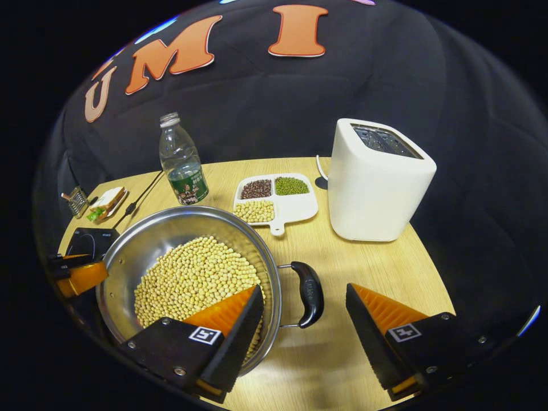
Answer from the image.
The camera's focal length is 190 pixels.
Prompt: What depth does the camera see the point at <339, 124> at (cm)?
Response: 27.0 centimetres.

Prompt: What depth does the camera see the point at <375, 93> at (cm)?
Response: 40.2 centimetres.

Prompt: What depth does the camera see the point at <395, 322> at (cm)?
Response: 6.5 centimetres.

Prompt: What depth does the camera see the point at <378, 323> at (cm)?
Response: 7.0 centimetres.

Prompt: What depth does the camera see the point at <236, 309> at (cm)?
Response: 10.5 centimetres.

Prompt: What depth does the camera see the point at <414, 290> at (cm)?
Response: 16.8 centimetres.

